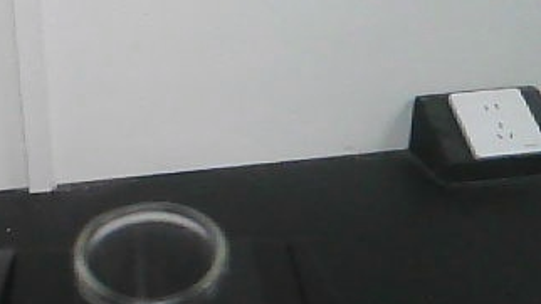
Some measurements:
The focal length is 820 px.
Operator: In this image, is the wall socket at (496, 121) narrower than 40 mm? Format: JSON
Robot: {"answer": false}
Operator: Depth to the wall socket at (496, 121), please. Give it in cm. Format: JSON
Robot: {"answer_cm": 92.1}
